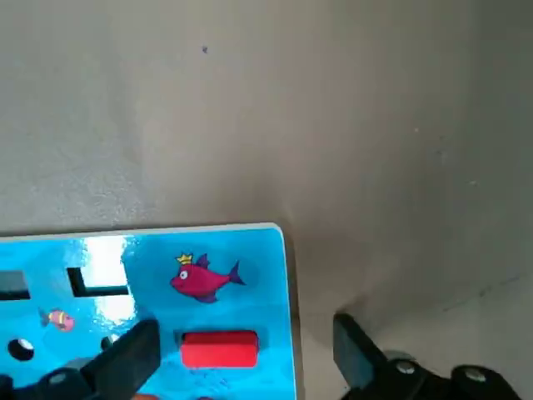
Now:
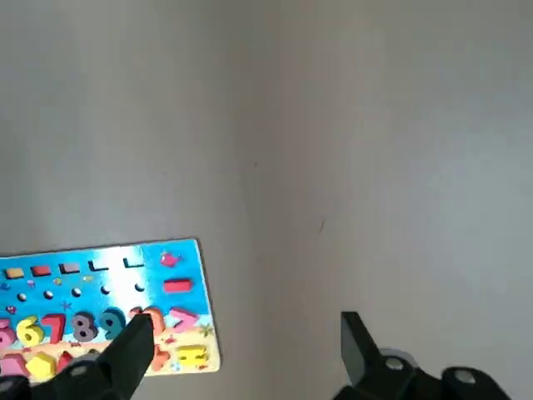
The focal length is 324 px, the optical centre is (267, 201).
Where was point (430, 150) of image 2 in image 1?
out of view
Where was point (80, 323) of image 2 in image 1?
out of view
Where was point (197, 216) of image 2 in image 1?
[296, 154]
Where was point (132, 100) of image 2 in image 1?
out of view
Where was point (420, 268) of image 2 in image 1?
out of view
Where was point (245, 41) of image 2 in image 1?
out of view
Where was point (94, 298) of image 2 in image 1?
out of view
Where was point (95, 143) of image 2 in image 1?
out of view
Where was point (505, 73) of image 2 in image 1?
out of view
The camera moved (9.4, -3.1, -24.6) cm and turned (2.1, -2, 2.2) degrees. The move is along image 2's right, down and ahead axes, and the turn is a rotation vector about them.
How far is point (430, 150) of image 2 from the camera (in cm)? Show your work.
In image 1: out of view, so can't triangulate
Depth ≈ 33.2 cm
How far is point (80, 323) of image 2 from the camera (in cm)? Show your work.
In image 1: out of view, so can't triangulate
Depth ≈ 40.6 cm
